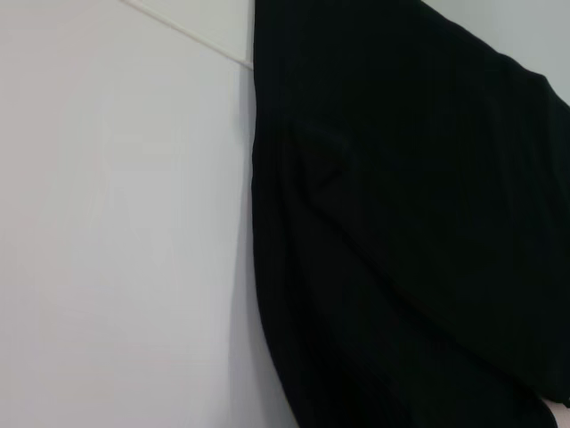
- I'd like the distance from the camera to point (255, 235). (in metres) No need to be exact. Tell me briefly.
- 0.24 m.
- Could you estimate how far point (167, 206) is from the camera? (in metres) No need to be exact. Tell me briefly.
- Approximately 0.22 m.
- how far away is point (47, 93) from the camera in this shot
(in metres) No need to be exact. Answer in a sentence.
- The camera is 0.21 m from point (47, 93).
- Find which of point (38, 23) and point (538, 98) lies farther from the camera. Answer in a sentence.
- Point (538, 98) is deeper.
